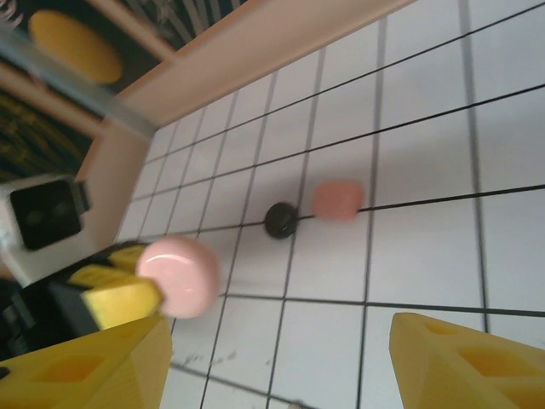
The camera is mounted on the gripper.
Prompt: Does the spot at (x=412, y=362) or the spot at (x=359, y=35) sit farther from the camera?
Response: The spot at (x=359, y=35), it's more distant.

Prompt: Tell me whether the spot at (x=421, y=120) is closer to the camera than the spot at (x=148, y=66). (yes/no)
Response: yes

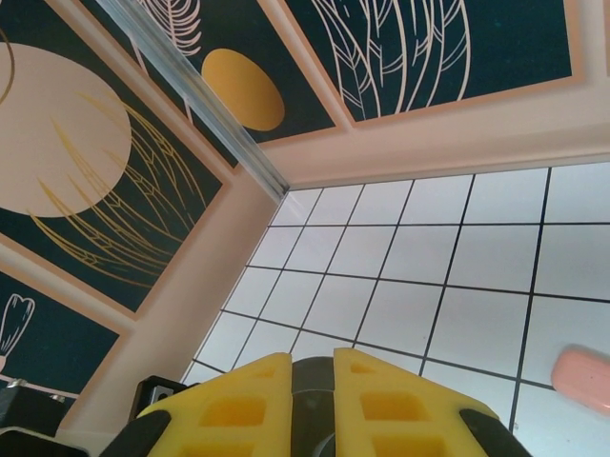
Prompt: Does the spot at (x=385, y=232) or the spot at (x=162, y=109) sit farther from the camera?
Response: The spot at (x=162, y=109), it's more distant.

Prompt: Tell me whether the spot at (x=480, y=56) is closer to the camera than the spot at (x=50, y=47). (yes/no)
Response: yes

